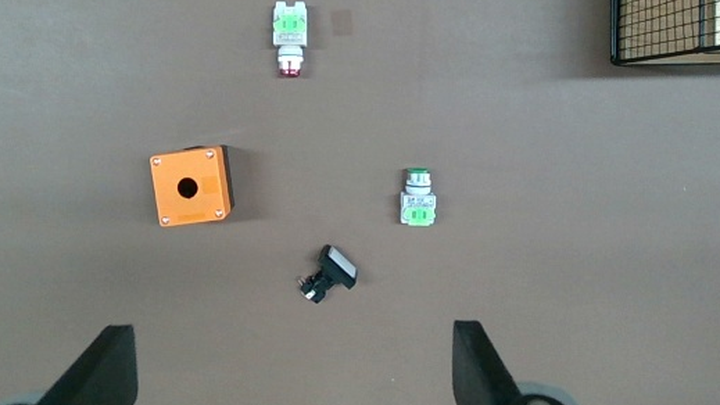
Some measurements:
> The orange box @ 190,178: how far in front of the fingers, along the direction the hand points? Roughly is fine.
0.41 meters
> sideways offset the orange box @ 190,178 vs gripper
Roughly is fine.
left 0.14 meters
